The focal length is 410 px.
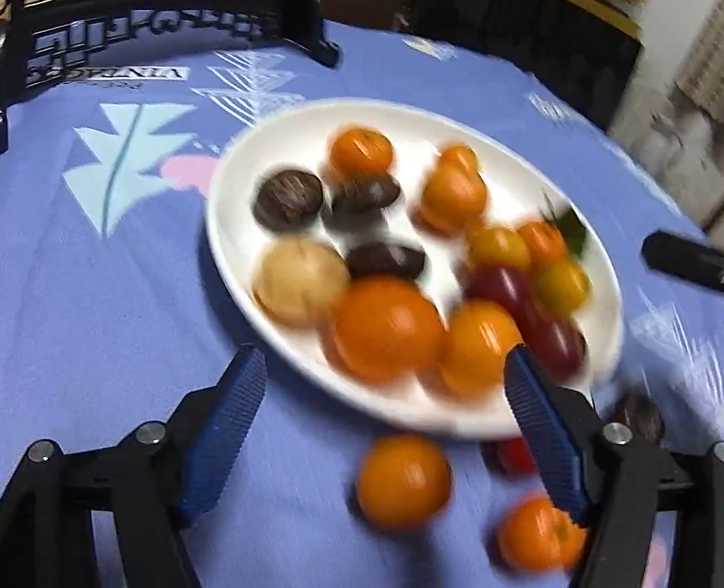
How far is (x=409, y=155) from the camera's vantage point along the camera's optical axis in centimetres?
30.3

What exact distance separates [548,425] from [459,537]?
0.320 feet

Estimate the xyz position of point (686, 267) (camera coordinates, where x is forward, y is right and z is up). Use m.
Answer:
(0.130, 0.132, 0.007)

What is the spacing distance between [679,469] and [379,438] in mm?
127

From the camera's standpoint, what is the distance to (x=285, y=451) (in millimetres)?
158

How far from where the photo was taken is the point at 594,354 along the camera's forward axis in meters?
0.20

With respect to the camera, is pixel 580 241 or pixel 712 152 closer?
pixel 580 241

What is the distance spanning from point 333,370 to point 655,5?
195.3 cm

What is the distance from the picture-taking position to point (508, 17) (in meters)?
1.02

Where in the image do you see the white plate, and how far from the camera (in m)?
[231, 235], 0.191 m

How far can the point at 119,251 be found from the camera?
194mm

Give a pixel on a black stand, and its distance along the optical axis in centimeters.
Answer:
(157,29), 31.4 centimeters

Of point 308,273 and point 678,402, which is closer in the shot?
point 308,273

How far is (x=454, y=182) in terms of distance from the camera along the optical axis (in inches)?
9.44

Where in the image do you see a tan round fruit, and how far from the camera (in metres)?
(297, 289), 0.164 metres

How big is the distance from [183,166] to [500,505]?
0.896 feet

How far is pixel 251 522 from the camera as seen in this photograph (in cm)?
13.5

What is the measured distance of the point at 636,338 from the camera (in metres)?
0.26

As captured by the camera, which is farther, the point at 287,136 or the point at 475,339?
the point at 287,136

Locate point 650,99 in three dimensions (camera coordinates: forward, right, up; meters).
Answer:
(1.225, 1.180, 0.765)
